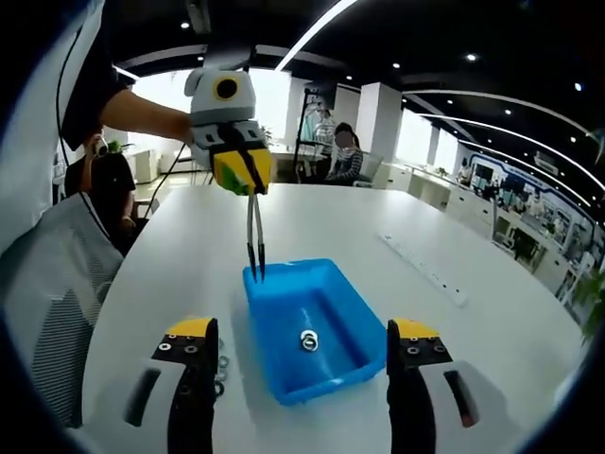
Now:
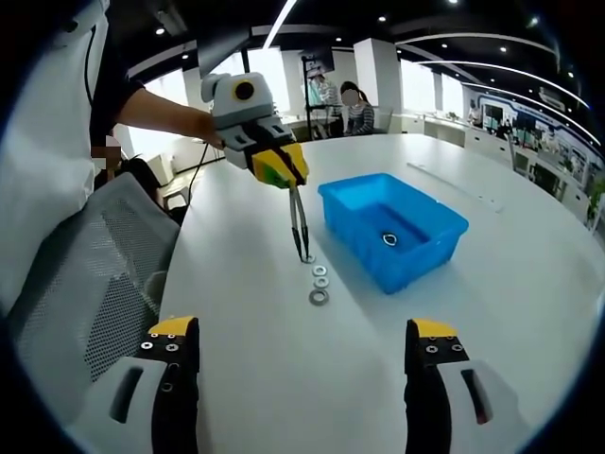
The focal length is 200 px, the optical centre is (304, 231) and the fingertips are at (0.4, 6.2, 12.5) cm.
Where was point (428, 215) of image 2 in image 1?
[361, 324]
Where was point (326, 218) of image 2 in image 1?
[249, 299]
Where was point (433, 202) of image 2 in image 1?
[369, 314]
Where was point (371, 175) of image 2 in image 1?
[312, 260]
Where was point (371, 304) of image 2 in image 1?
[263, 410]
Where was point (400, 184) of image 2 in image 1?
[341, 278]
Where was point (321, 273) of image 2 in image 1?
[223, 364]
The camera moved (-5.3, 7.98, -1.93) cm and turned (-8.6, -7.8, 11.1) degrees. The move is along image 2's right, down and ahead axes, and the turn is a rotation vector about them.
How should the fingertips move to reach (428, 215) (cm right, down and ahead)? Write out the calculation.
Same point in image 1: (361, 324)
Lens distortion: too large to triangulate
Depth ≈ 22.4 cm
Right of the camera ≈ 16.2 cm
Down from the camera ≈ -2.2 cm
Offset = (right, down, depth) − fingertips = (16.2, -2.2, 22.4) − (0.4, 6.2, 12.5) = (15.8, -8.4, 9.9) cm
Would the fingertips close on that exact spot? no
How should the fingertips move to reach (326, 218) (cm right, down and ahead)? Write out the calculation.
Same point in image 1: (249, 299)
Lens distortion: too large to triangulate
Depth ≈ 28.0 cm
Right of the camera ≈ 3.1 cm
Down from the camera ≈ -2.0 cm
Offset = (right, down, depth) − fingertips = (3.1, -2.0, 28.0) − (0.4, 6.2, 12.5) = (2.7, -8.2, 15.5) cm
Would the fingertips close on that exact spot? no
